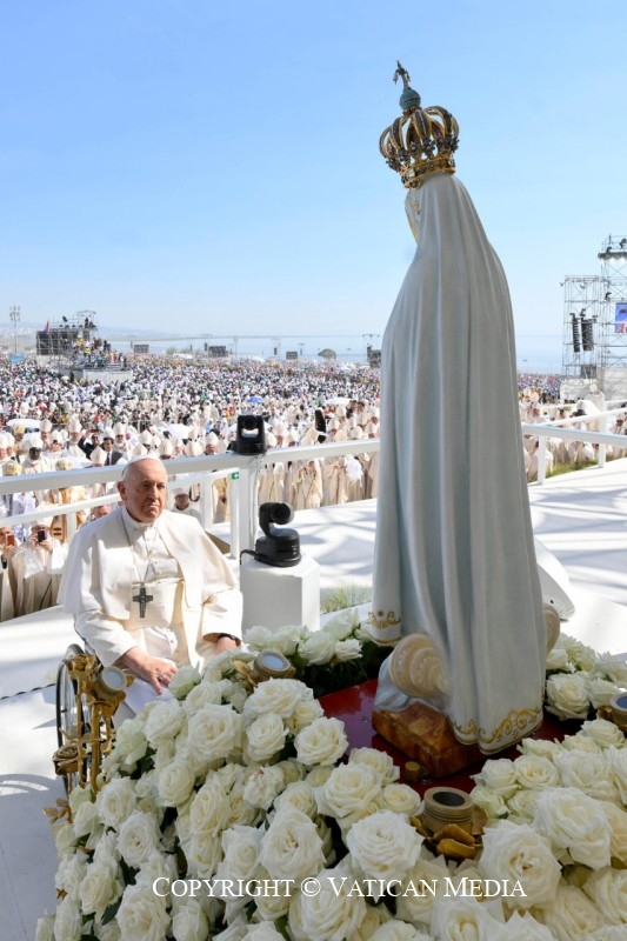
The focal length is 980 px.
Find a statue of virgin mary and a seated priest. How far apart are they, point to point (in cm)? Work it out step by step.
Statue of virgin mary: at (455, 465), depth: about 208.3 cm
Seated priest: at (149, 586), depth: about 312.0 cm
Gap in the image plane: about 90.7 cm
Depth gap = 312.0 - 208.3 = 103.7 cm
Distance = sqrt(gap in the image plane^2 + depth gap^2) = sqrt(90.7^2 + 103.7^2) = 137.8 cm
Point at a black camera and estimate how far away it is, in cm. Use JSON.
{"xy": [277, 538], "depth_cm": 362.2}
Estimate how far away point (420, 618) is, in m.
2.168
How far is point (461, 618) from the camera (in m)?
2.093
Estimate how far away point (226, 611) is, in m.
3.250
